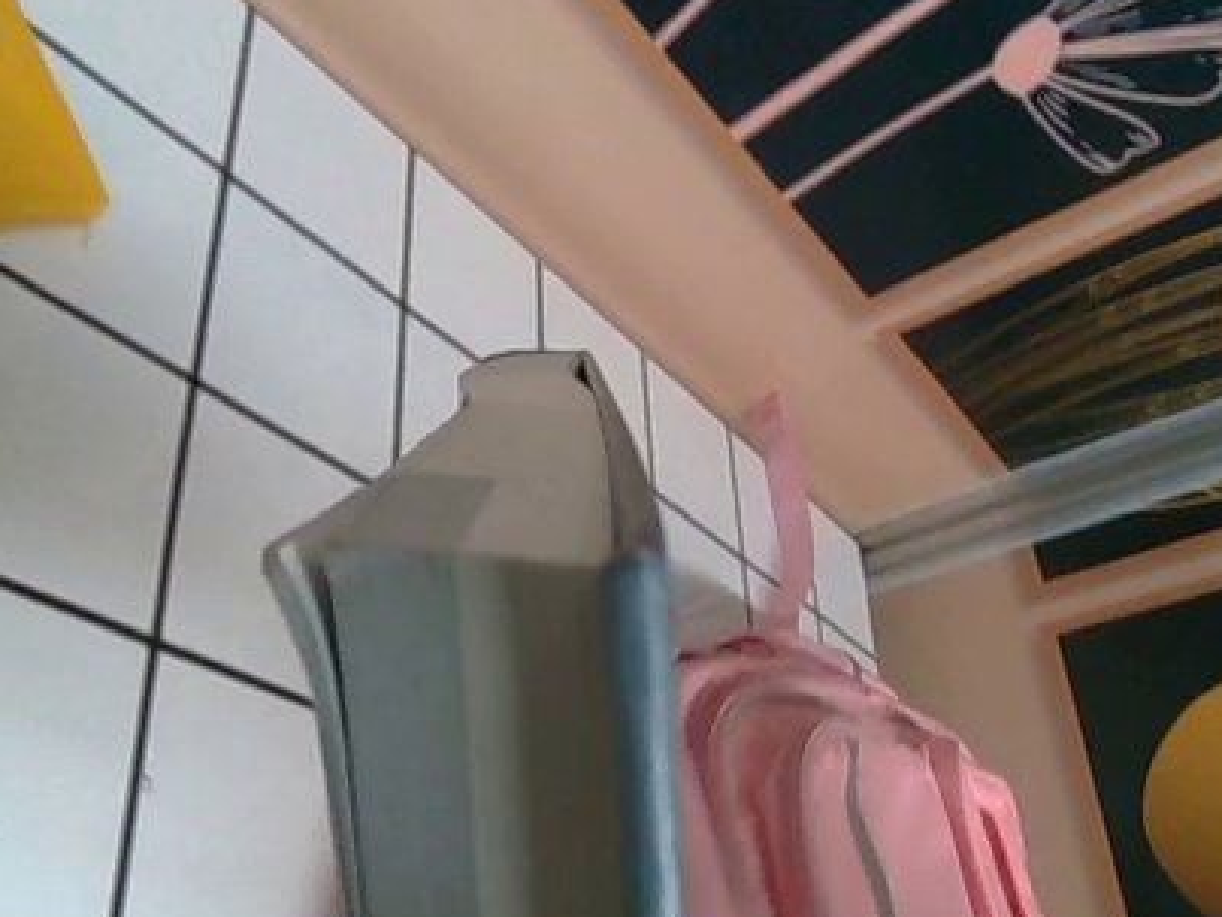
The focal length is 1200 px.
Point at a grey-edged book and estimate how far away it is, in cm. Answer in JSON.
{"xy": [479, 603], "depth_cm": 4.7}
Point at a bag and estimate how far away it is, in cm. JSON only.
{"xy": [857, 854], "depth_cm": 44.8}
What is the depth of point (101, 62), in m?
0.426
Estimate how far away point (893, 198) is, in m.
0.655
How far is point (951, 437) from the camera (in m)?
0.858
